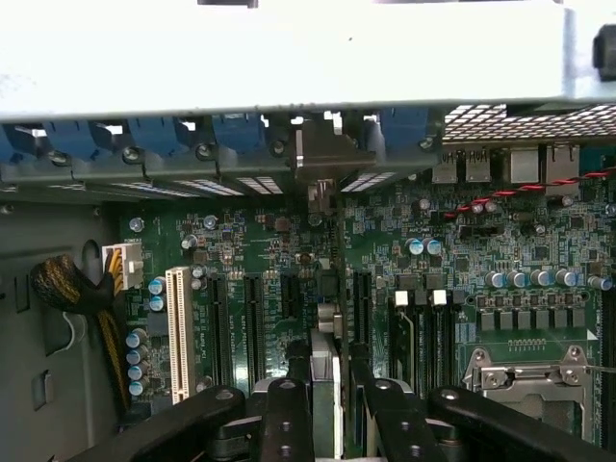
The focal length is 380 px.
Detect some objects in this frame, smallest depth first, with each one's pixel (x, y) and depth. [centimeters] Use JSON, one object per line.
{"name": "blue plastic clip", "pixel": [240, 133], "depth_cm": 9.4}
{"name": "black yellow cable bundle", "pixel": [56, 281], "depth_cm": 14.6}
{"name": "white power connector", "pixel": [131, 256], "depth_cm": 19.8}
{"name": "white PCI slot", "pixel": [179, 293], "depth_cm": 20.2}
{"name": "cylindrical capacitor", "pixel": [157, 286], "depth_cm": 20.8}
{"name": "cylindrical capacitor", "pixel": [415, 246], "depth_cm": 20.8}
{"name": "cylindrical capacitor", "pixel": [157, 303], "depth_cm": 20.8}
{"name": "cylindrical capacitor", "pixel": [190, 242], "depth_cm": 21.0}
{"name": "cylindrical capacitor", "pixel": [135, 356], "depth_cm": 21.0}
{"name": "cylindrical capacitor", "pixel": [138, 336], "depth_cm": 21.0}
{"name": "cylindrical capacitor", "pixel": [564, 277], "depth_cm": 21.0}
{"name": "cylindrical capacitor", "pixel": [137, 372], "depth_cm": 21.1}
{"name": "black expansion slot", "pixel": [291, 287], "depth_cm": 21.1}
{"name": "black expansion slot", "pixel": [252, 283], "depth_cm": 21.1}
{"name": "cylindrical capacitor", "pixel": [538, 277], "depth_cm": 21.1}
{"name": "cylindrical capacitor", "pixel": [494, 279], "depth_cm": 21.1}
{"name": "black expansion slot", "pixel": [218, 301], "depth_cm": 21.1}
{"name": "cylindrical capacitor", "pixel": [137, 388], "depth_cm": 21.1}
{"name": "cylindrical capacitor", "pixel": [516, 279], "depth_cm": 21.1}
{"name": "cylindrical capacitor", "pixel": [600, 283], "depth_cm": 21.4}

